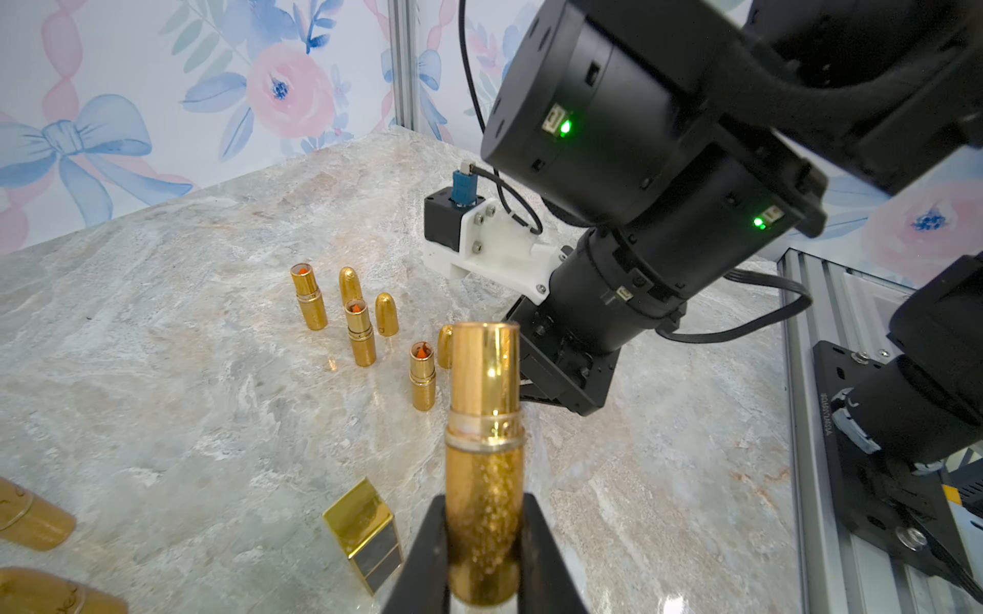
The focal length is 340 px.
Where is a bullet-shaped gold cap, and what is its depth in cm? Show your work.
Pixel: (387, 323)
Opposite edges: (383, 292), (389, 336)
Span in pixels = √((389 - 383)² + (336 - 292)²) = 44 px
Actual span ≈ 4.1 cm
Depth = focal length · actual span / span in pixels = 340 · 4.1 / 44 = 31.7 cm
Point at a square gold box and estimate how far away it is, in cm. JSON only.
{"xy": [360, 517], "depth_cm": 15.1}
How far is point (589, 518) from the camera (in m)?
0.231
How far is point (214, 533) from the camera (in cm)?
20.5
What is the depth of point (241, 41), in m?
0.457
